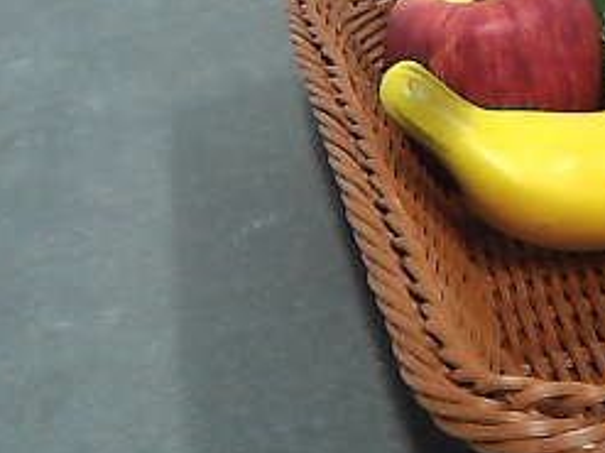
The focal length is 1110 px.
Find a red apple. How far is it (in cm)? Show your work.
Location: (498, 20)
Endpoints: (388, 26), (598, 26)
Span in the image = 598 - 388 = 210 px
Actual span: about 6.5 cm
Depth = focal length * actual span / span in the image = 1110 * 6.5 / 210 = 34.4 cm
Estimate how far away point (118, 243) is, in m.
0.414
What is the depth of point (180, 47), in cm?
56.5
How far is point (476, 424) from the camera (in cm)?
21.4
